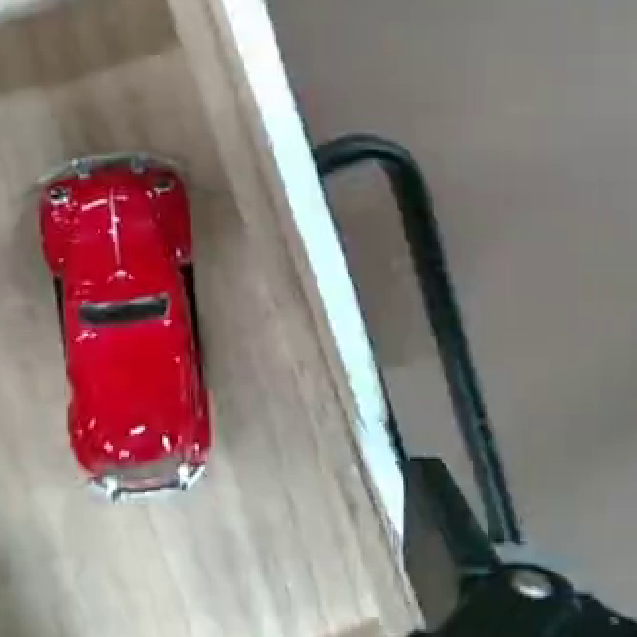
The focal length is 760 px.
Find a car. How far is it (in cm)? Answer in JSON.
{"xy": [116, 229], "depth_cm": 22.1}
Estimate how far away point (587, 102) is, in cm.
37.7
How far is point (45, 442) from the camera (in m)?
0.249
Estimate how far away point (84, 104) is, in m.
0.223
